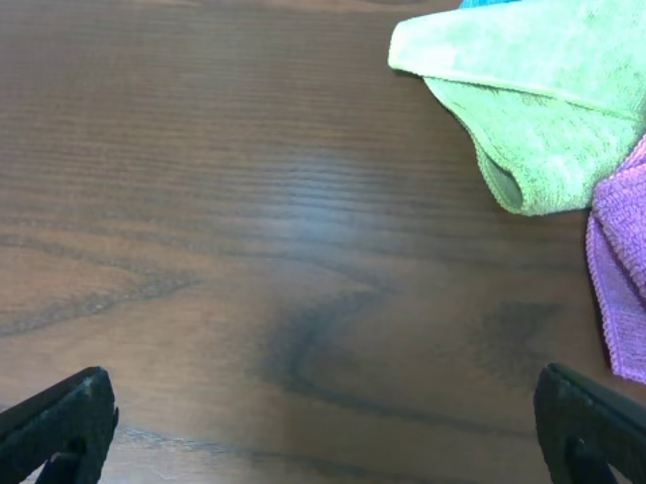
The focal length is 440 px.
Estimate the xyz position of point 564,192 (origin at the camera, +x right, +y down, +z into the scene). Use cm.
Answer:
(11.0, -2.2, 19.8)

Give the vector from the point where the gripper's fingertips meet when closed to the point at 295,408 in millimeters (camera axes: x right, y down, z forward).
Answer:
(-9, 30, 75)

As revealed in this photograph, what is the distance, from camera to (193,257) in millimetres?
194

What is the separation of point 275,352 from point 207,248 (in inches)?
2.23

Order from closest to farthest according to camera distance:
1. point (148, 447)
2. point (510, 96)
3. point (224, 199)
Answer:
1. point (148, 447)
2. point (224, 199)
3. point (510, 96)

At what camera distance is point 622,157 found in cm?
20.4

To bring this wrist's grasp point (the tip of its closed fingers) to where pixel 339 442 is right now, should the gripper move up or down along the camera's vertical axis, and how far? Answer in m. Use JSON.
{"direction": "down", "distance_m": 0.042}

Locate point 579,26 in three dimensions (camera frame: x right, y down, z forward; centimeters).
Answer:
(12.6, -10.7, 21.4)

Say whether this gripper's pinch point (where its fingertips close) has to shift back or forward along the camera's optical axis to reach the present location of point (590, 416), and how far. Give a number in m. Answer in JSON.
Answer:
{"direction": "back", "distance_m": 0.018}

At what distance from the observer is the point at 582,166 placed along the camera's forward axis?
20.1cm

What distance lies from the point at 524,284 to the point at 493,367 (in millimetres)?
42

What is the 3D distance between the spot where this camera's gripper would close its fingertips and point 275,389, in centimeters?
8.3

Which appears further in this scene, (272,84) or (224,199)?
(272,84)

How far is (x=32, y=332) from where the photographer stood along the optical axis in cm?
17.7

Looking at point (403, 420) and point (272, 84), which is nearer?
point (403, 420)

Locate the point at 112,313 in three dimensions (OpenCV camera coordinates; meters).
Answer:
(-0.088, 0.030, 0.182)

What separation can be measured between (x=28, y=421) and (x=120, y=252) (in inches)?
5.30

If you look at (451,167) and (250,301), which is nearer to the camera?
(250,301)

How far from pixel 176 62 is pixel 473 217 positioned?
0.597ft

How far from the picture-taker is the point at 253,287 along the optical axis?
190 millimetres

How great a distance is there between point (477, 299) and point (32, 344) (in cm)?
18.7

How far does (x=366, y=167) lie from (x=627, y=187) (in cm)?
11.6

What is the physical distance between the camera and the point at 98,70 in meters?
0.239

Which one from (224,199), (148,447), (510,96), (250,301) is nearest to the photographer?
(148,447)

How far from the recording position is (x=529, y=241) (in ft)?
0.678

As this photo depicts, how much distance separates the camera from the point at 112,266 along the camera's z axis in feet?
0.625

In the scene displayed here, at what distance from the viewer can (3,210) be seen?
0.200 m
